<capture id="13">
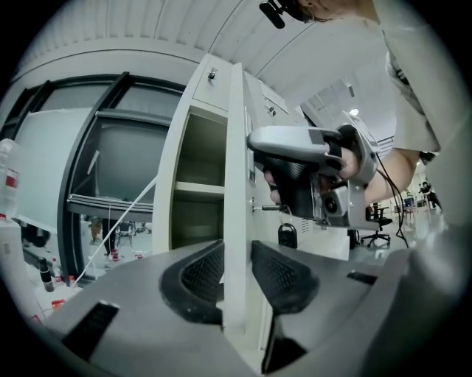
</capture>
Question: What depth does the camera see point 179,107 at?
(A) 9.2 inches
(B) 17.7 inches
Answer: (A)

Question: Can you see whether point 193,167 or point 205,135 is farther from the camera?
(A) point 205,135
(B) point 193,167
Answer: (B)

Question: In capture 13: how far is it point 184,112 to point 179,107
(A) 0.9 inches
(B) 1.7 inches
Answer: (A)

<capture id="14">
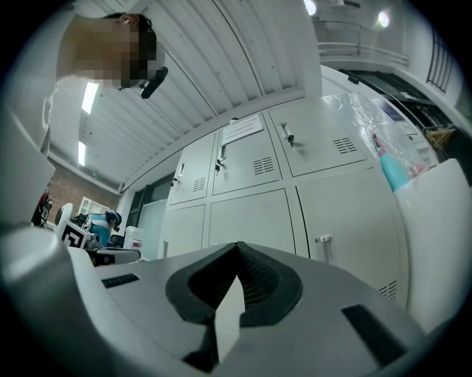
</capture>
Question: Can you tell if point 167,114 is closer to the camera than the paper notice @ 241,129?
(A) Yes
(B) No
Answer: (B)

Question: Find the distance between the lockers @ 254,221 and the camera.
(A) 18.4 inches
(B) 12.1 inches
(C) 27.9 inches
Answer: (B)

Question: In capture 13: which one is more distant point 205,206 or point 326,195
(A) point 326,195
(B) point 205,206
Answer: (B)

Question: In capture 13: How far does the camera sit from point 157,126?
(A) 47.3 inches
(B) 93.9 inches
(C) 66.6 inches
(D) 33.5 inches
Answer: (D)

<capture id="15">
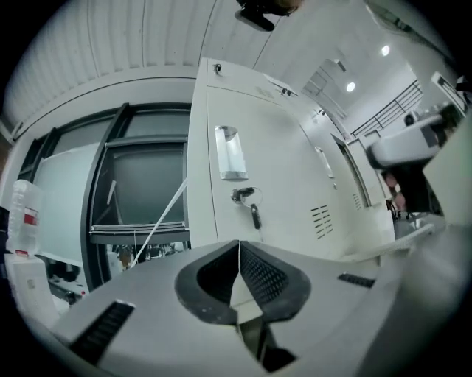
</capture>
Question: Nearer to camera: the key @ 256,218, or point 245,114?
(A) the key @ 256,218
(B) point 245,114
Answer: (A)

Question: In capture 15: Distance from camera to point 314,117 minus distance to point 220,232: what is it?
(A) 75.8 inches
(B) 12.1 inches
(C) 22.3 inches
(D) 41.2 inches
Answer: (B)

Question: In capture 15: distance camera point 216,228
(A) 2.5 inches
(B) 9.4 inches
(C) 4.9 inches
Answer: (C)

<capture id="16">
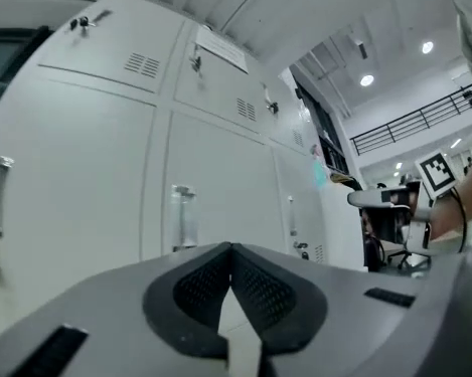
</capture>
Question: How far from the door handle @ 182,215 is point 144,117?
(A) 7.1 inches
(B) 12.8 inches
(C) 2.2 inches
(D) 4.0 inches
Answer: (A)

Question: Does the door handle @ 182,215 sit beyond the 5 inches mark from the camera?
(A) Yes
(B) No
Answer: (A)

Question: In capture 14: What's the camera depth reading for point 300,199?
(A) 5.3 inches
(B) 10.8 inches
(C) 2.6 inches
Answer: (B)

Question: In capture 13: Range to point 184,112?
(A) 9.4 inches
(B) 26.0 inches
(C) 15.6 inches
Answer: (A)

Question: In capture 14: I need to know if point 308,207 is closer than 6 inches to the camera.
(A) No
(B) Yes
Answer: (A)

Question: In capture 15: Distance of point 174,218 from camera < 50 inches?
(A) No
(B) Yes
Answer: (B)

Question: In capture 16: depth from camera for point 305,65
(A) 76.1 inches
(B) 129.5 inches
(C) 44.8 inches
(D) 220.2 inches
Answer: (B)

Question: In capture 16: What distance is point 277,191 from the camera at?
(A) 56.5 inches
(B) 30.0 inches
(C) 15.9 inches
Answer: (C)

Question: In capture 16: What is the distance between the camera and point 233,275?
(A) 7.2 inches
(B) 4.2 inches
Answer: (B)

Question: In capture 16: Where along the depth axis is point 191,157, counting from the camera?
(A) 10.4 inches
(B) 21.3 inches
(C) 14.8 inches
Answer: (A)

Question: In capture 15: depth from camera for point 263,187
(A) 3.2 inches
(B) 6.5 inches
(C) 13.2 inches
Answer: (B)

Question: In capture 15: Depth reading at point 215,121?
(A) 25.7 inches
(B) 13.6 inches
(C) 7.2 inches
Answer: (C)

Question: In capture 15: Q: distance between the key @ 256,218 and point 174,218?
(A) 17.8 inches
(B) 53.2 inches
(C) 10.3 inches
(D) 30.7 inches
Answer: (D)

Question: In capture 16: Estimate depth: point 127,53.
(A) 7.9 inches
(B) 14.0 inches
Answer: (A)

